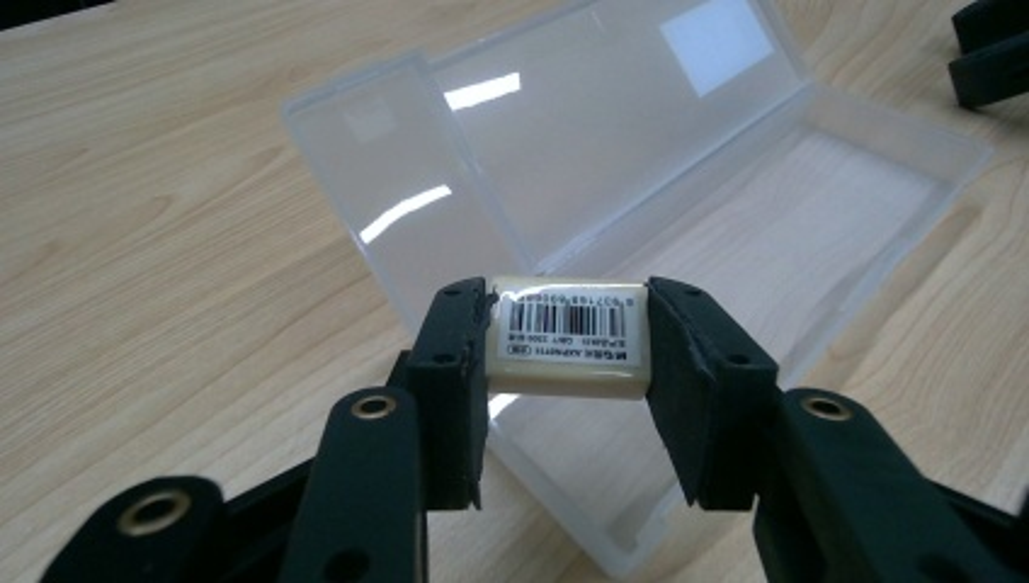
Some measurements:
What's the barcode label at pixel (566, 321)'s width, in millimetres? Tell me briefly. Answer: Probably around 14 mm.
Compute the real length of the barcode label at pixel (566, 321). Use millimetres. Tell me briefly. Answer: Maybe 26 mm.
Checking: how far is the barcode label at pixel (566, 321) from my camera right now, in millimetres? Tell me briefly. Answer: The camera is 96 mm from the barcode label at pixel (566, 321).
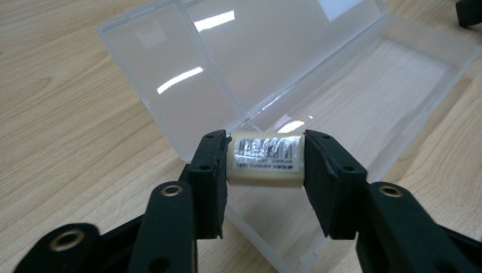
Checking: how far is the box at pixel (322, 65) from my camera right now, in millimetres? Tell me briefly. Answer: The camera is 182 mm from the box at pixel (322, 65).
